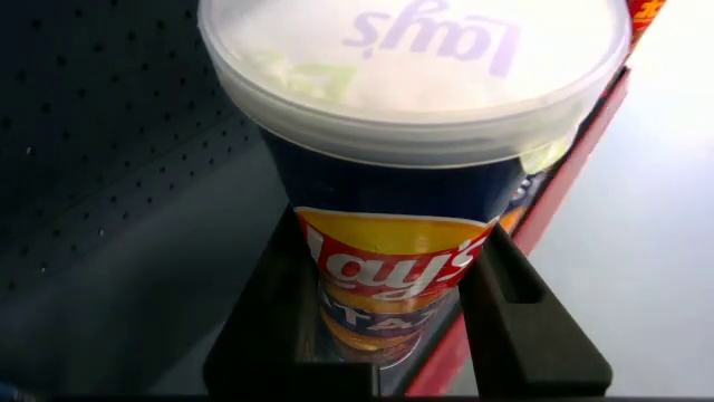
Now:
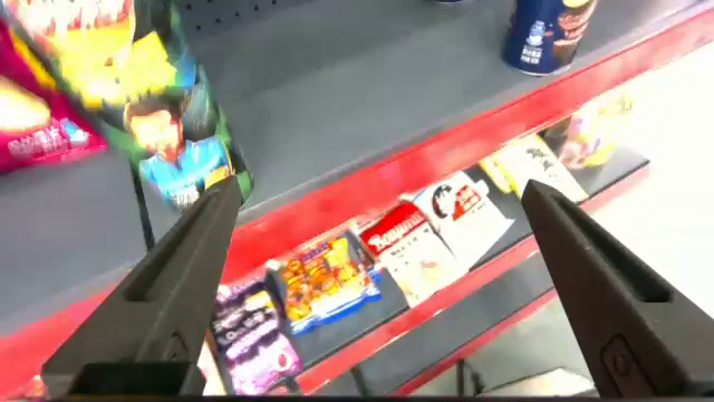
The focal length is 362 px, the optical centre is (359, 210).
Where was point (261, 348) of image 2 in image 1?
out of view
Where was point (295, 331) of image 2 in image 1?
out of view
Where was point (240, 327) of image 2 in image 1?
out of view
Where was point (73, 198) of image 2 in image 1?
out of view
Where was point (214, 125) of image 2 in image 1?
out of view
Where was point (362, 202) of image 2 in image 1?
out of view
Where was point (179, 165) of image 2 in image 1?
out of view
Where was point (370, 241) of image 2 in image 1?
out of view
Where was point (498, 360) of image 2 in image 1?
out of view
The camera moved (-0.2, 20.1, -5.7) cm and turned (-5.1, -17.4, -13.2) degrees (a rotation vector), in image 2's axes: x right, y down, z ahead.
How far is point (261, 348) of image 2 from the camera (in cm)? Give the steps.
Match in image 1: out of view, so can't triangulate
Depth: about 60.2 cm
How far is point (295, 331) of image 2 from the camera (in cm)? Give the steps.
Match in image 1: out of view, so can't triangulate
Depth: about 61.0 cm
